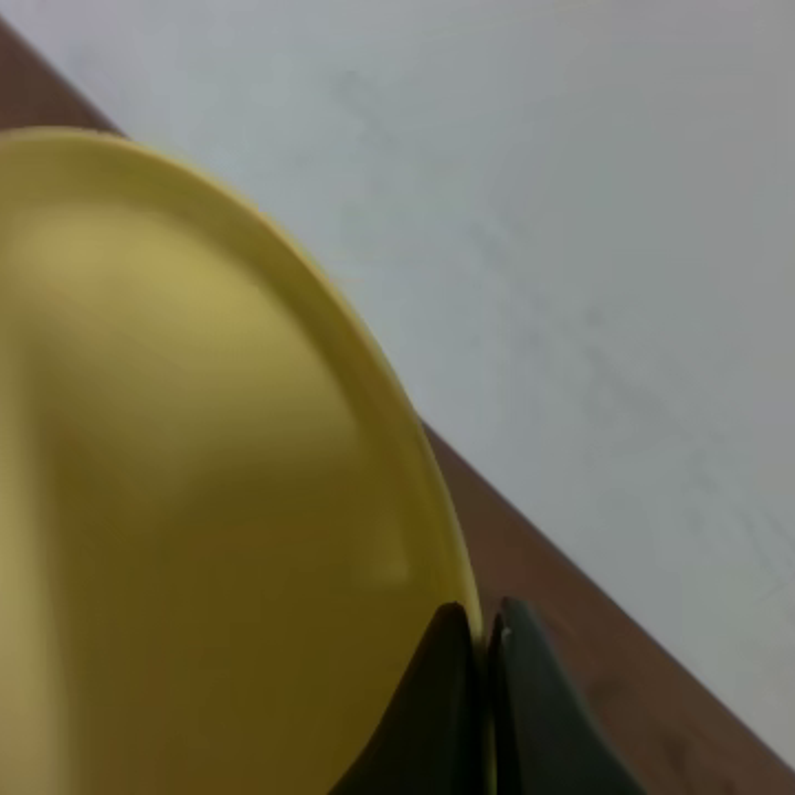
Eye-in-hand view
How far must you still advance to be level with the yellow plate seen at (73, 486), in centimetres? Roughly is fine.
The axial distance from the jaws to the yellow plate seen at (73, 486) is 4 cm.
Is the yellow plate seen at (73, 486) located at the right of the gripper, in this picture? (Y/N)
N
